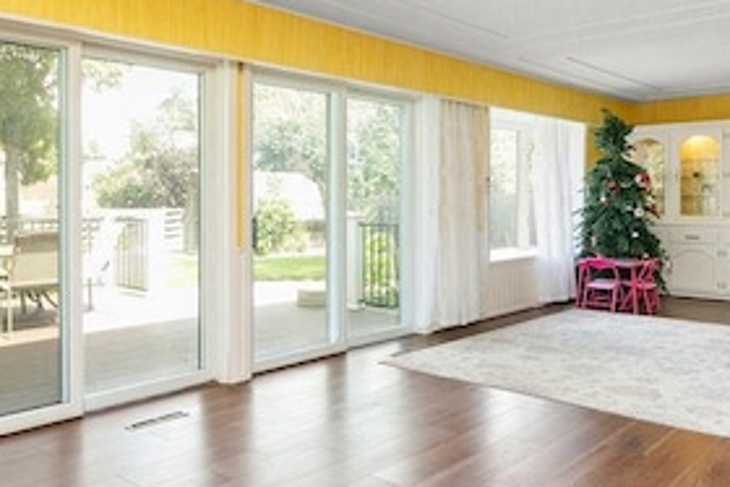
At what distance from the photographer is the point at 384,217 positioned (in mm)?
6272

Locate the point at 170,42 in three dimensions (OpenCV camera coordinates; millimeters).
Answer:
(-1137, -1203, 4159)

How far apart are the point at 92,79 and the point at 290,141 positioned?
58.4 inches

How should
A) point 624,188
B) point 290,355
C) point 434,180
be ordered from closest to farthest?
point 290,355, point 434,180, point 624,188

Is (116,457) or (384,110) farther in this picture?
(384,110)

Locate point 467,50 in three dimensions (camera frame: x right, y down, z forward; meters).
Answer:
(0.94, -1.73, 6.06)

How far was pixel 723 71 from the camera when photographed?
6837 mm

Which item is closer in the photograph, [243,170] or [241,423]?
[241,423]

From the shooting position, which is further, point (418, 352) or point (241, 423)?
point (418, 352)

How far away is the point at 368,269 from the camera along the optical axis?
20.7 ft

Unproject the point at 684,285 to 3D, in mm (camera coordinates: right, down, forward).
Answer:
(4011, 510, 8399)

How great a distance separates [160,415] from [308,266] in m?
1.72

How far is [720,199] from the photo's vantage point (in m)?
8.10

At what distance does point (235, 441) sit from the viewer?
3.61 metres

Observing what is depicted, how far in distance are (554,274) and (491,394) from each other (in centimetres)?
400

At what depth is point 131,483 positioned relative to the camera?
312 cm

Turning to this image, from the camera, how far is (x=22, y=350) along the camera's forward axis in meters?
4.03

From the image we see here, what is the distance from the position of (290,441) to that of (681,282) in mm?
6516

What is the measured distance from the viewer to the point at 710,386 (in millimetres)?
4406

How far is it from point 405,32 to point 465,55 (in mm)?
1051

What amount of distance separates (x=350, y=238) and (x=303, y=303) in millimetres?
665

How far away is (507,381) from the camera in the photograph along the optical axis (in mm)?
4627

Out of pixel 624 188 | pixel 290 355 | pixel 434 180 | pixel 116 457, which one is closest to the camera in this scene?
pixel 116 457
